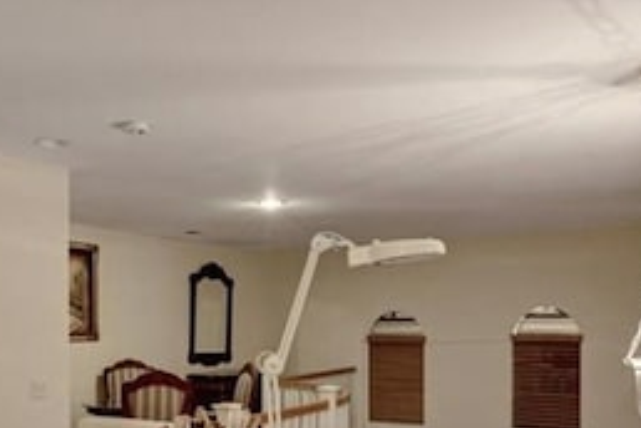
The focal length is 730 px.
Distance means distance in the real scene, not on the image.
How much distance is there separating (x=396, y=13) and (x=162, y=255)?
485 cm

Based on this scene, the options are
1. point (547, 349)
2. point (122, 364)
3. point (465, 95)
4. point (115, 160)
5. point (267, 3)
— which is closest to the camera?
point (267, 3)

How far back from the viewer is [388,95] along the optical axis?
2.87 m

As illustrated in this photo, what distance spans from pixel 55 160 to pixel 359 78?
1.82m

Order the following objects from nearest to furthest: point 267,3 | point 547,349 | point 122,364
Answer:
point 267,3
point 122,364
point 547,349

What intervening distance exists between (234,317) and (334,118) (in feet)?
15.5

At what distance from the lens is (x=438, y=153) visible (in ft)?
12.4

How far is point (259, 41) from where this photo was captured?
2315 millimetres

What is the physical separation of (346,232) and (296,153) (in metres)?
2.97

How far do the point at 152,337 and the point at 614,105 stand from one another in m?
4.44

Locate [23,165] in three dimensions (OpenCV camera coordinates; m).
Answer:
(-1.56, -0.25, 3.72)

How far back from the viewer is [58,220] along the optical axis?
3890 mm

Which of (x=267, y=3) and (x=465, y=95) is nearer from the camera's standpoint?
(x=267, y=3)

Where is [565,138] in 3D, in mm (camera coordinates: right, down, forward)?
(1074, -310, 3561)

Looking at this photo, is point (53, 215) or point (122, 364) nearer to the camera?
point (53, 215)

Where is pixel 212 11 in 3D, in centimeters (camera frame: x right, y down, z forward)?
(-31, -55, 210)

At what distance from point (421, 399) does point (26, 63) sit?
5765 mm

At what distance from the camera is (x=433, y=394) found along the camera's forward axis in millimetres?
7202

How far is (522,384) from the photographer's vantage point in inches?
271

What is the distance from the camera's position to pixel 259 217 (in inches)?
223

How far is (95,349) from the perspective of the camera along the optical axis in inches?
223

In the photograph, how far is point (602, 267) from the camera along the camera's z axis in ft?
22.0

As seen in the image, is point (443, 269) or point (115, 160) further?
point (443, 269)
